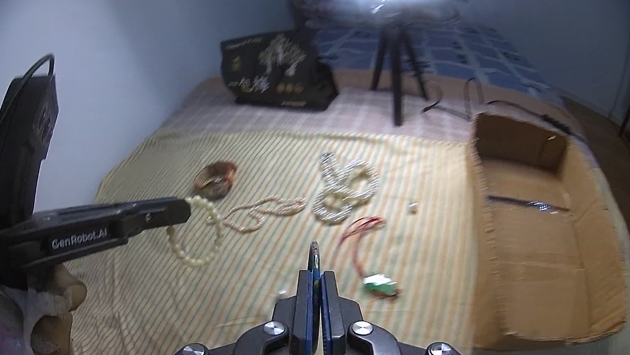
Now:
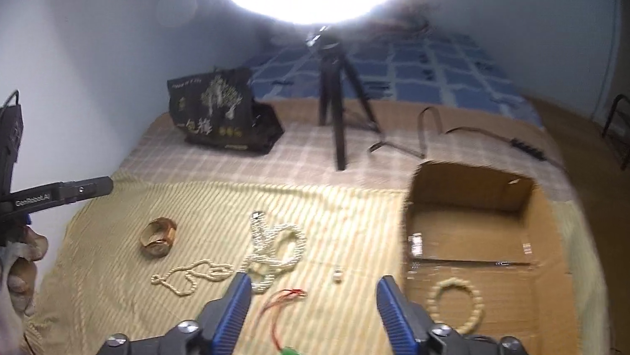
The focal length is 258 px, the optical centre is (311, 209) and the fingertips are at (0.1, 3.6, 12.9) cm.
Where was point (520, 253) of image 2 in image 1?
[561, 200]
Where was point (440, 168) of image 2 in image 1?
[493, 120]
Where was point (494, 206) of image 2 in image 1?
[534, 161]
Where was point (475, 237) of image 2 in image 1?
[524, 183]
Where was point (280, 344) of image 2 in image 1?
[363, 270]
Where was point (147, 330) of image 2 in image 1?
[201, 273]
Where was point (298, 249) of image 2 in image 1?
[371, 185]
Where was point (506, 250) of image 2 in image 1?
[549, 197]
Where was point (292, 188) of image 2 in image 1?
[357, 135]
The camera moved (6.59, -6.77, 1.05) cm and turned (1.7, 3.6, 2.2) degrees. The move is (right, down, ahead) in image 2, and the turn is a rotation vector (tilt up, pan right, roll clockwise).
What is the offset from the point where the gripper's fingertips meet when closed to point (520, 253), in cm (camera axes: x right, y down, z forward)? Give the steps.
Match in image 1: (561, 200)
Lens distortion: too large to triangulate
Depth ≈ 22.3 cm
Right of the camera ≈ 24.4 cm
Down from the camera ≈ 5.1 cm
Offset = (right, down, depth) - fingertips = (24.4, 5.1, 22.3) - (0.1, 3.6, 12.9) = (24.3, 1.5, 9.4) cm
Would closing now pinch that exact spot? no
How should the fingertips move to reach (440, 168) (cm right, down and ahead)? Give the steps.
Match in image 1: (493, 120)
Lens distortion: too large to triangulate
Depth ≈ 25.6 cm
Right of the camera ≈ 14.3 cm
Down from the camera ≈ -4.6 cm
Offset = (right, down, depth) - fingertips = (14.3, -4.6, 25.6) - (0.1, 3.6, 12.9) = (14.2, -8.2, 12.7) cm
Would closing now pinch that exact spot? no
